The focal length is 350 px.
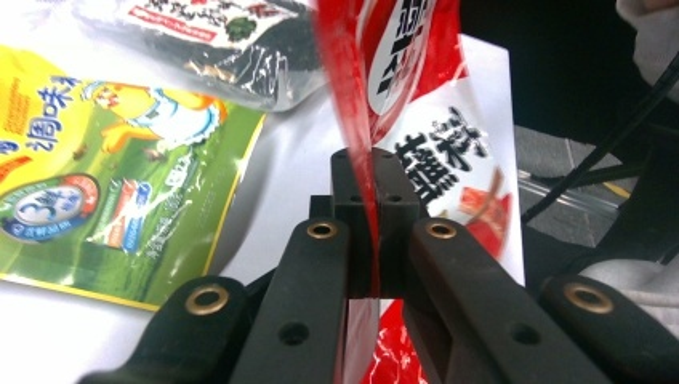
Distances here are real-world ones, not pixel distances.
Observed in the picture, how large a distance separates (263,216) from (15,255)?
10.9cm

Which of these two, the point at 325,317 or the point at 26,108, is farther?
the point at 26,108

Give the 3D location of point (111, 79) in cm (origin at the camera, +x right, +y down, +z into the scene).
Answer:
(-17.2, -8.5, 25.9)

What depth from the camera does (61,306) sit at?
5.90 inches

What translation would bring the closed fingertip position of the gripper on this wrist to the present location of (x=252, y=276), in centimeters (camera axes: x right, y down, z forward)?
(-4.9, 4.7, 6.8)

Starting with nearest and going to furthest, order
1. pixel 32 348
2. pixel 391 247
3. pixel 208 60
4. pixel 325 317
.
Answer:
1. pixel 325 317
2. pixel 391 247
3. pixel 32 348
4. pixel 208 60

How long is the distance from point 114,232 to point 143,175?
3.2 cm

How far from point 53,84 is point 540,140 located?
177.7 cm

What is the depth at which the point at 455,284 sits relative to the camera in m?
0.061

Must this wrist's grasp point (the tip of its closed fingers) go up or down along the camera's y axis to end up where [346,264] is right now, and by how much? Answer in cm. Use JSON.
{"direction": "down", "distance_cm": 1.9}

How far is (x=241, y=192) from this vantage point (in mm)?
210

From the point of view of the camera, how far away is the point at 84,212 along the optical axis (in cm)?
15.9

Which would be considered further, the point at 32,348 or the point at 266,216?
the point at 266,216

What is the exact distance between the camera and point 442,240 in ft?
0.246

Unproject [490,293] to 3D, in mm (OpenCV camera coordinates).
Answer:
(26, 17, 59)

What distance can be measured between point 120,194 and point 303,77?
6.18 inches

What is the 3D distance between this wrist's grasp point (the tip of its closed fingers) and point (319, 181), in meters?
0.121

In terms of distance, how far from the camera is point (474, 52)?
402 mm

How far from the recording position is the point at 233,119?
0.214 metres

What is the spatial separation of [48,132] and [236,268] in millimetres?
130

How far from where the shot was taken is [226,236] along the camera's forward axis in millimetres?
189

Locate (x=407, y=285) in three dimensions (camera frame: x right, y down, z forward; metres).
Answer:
(0.017, 0.023, 0.086)

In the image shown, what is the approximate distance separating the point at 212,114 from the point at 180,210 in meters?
0.071

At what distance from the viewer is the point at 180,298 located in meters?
0.060

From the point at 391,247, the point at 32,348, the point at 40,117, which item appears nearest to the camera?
the point at 391,247

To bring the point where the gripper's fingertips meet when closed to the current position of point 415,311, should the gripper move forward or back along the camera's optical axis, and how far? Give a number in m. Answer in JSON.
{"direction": "back", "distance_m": 0.027}

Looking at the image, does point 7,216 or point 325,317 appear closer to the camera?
point 325,317
